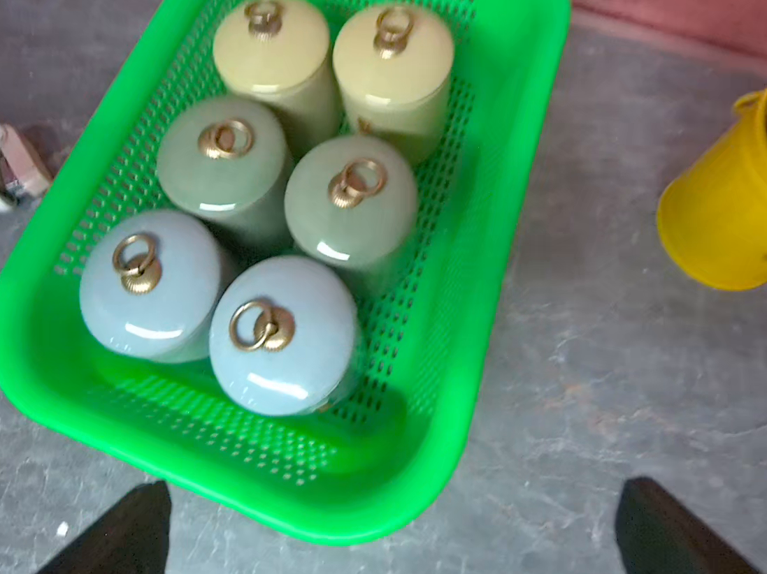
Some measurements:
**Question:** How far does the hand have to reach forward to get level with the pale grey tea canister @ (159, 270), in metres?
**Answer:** The pale grey tea canister @ (159, 270) is 0.166 metres ahead.

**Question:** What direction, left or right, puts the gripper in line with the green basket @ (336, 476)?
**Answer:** For the green basket @ (336, 476), it's left.

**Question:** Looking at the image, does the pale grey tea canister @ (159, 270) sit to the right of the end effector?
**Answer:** No.

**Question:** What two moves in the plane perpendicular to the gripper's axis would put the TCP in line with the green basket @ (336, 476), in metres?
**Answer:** The sideways and vertical offset from the gripper's axis to the green basket @ (336, 476) is 0.028 metres left and 0.133 metres down.

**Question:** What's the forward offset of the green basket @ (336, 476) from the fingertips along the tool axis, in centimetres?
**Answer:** 11.5 centimetres more.

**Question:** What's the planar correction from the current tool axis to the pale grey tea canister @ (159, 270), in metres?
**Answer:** To center the pale grey tea canister @ (159, 270) on the tool axis, the gripper moves 0.129 metres left and 0.042 metres down.

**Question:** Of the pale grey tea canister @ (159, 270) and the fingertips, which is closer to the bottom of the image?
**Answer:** The fingertips are nearer the bottom of the image than the pale grey tea canister @ (159, 270).

